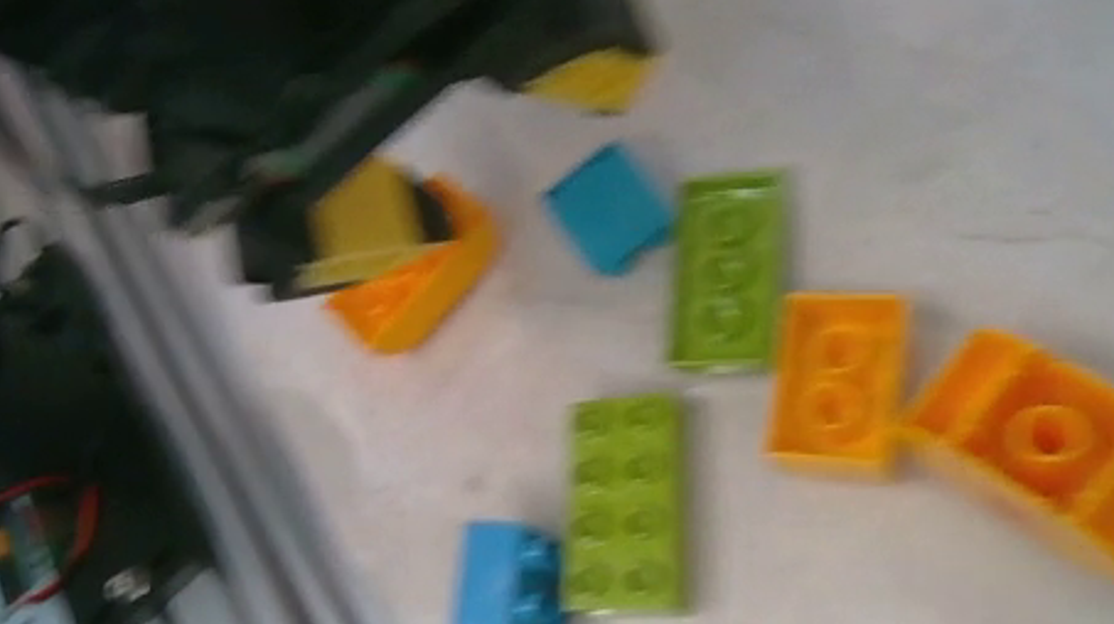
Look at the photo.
Along whichever side is longest, how long is the green brick at (625, 563) in meters? Digits only.
0.063
0.08 m: is the green brick at (625, 563) wider than that? Return a boolean.
False
What's the depth to the green brick at (625, 563) in meters? Digits only.
0.274
